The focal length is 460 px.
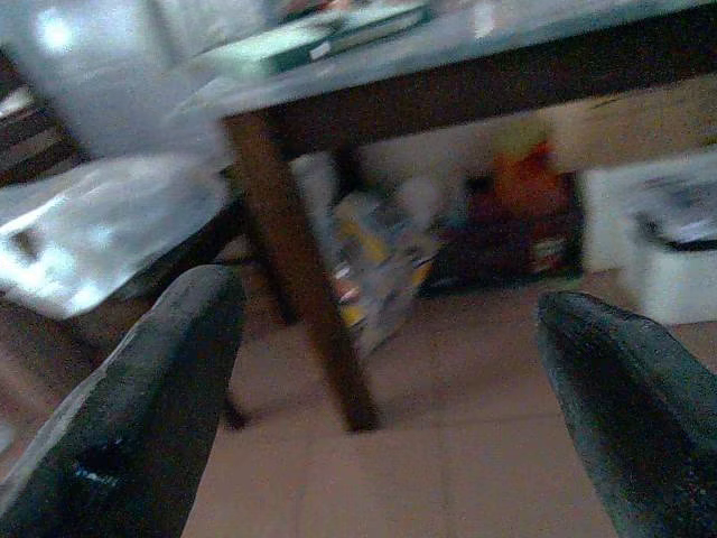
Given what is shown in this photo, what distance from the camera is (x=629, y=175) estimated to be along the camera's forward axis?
98.4 centimetres

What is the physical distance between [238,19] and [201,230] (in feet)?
1.66

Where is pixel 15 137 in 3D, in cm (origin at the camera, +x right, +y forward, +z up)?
(-75.6, 98.4, 29.0)

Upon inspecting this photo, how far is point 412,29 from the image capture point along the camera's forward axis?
57.6 centimetres

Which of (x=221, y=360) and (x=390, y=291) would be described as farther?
(x=390, y=291)

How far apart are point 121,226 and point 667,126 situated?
1.10 m

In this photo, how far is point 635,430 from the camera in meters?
0.07

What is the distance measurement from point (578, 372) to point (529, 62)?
0.50 metres

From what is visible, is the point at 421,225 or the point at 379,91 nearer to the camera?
the point at 379,91

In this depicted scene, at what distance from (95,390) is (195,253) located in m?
0.89

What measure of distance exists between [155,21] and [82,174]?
419mm

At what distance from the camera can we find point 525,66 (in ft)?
1.64

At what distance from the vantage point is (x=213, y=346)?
3.24 inches

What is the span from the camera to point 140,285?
0.81 metres

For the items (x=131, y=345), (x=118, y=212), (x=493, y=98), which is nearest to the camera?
(x=131, y=345)

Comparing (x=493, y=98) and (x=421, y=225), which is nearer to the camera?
(x=493, y=98)

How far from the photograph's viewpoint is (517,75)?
506 mm

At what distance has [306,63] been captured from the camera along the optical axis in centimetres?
56.3

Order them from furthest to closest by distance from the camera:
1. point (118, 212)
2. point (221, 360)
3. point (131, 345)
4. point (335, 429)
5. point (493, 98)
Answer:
1. point (335, 429)
2. point (118, 212)
3. point (493, 98)
4. point (221, 360)
5. point (131, 345)

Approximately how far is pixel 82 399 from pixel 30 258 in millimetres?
892

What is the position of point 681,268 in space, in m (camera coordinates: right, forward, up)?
(0.622, 0.874, 0.003)

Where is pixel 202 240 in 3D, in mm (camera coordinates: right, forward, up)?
(-324, 919, 60)

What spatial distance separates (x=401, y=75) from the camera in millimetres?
513
